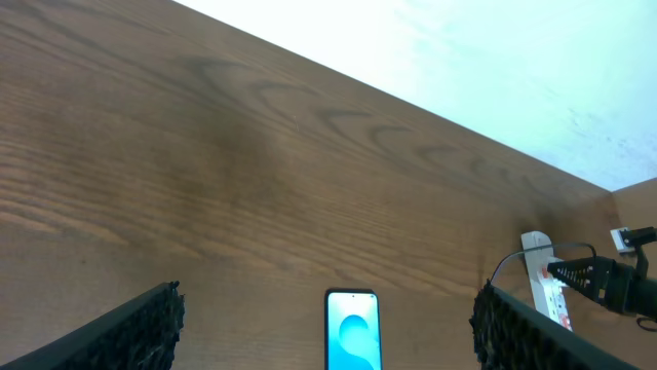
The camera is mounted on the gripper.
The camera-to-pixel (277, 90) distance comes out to 502 millimeters.
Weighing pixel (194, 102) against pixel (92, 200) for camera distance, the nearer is pixel (92, 200).
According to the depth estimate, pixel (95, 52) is 394 millimeters from the camera.
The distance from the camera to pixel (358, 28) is 500 millimeters.
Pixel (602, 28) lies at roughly 490 millimeters from the camera.
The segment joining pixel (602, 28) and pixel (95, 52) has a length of 693 millimeters.
